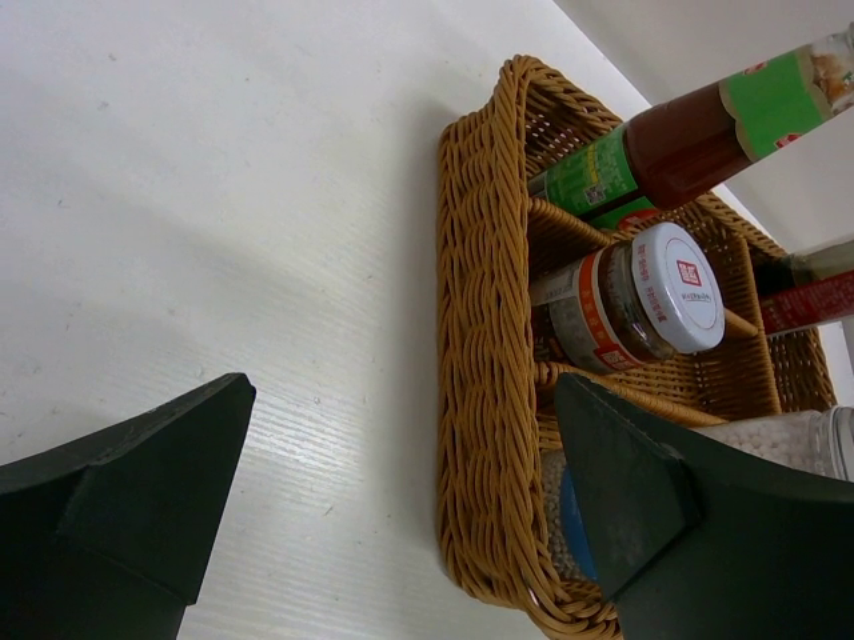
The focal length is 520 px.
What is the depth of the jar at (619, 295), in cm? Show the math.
Physical size ≈ 5.7 cm
Endpoints: (608, 247), (637, 365)
Size in pixels = √((637 - 608)² + (365 - 247)²) = 122 px
Distance from the camera = focal length × physical size / size in pixels = 520 × 5.7 / 122 = 24.3 cm
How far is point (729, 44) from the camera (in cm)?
51.5
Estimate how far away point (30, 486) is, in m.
0.070
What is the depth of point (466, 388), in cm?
24.3
